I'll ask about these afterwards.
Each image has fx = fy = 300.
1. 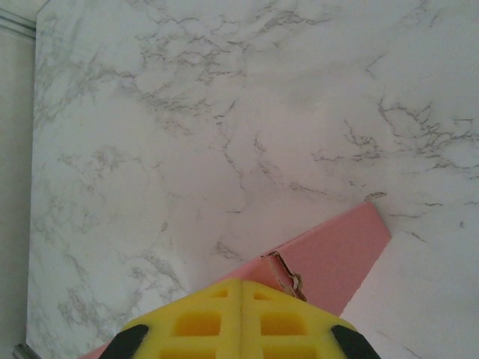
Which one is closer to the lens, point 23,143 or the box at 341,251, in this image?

Going with the box at 341,251.

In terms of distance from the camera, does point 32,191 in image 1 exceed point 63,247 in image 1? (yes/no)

Yes

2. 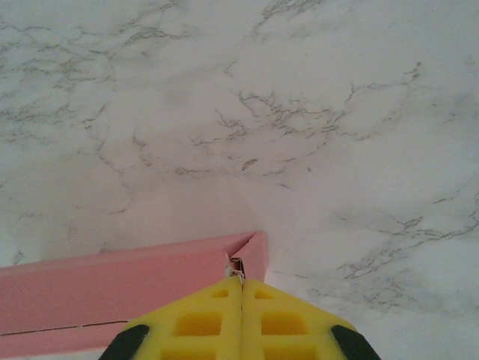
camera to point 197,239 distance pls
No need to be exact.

Approximately 24 centimetres.

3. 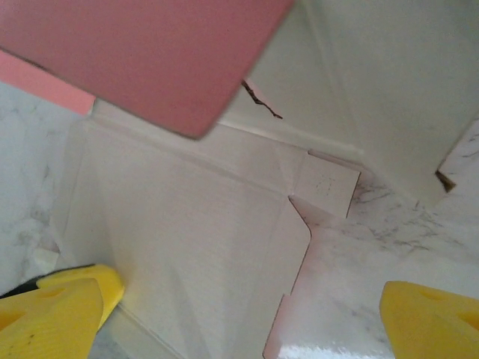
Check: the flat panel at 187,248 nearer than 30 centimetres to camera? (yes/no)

Yes

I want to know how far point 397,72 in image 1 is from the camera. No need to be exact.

Estimated at 19 centimetres.

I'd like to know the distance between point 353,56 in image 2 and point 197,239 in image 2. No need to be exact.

20 centimetres or so.

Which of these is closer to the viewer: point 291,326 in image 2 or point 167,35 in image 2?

Point 291,326 in image 2 is in front.

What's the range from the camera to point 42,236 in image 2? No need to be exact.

26 centimetres from the camera.

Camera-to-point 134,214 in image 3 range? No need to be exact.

It's roughly 22 centimetres from the lens.

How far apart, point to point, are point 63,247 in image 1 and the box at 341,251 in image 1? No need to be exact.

I get 52 centimetres.

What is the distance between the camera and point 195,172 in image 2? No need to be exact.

Close to 25 centimetres.

